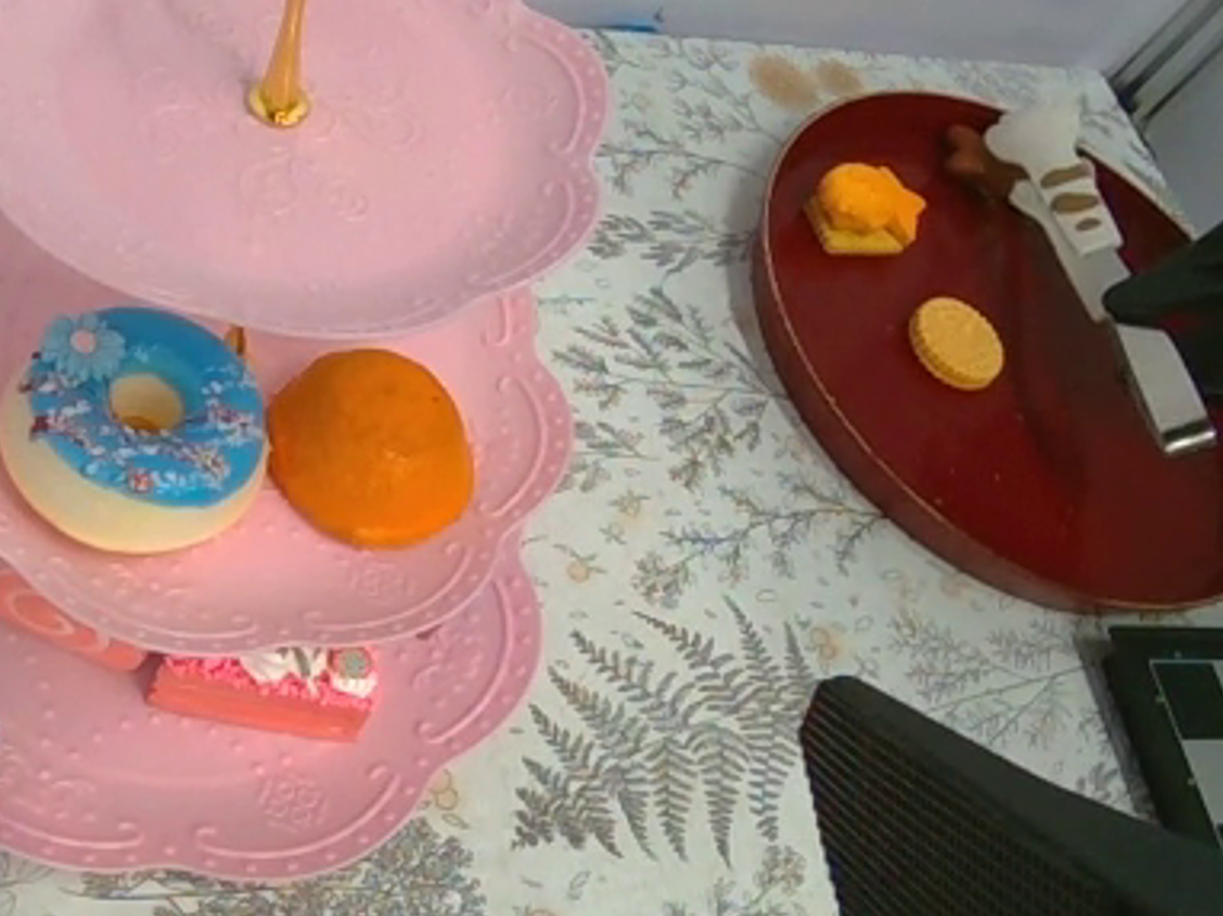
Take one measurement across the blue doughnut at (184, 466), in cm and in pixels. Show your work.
Actual size ≈ 6.1 cm
Edge pixels: (31, 366), (265, 444)
Size in the image = √((265 − 31)² + (444 − 366)²) = 247 px
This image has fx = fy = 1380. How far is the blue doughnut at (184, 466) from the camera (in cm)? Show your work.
Depth = focal length × actual size / size in the image = 1380 × 6.1 / 247 = 34.1 cm
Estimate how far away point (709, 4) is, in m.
0.72
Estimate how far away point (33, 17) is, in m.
0.31
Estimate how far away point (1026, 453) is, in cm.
64.4
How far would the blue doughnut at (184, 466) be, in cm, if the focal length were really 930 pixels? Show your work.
Depth = focal length × actual size / size in the image = 930 × 6.1 / 247 = 23.0 cm
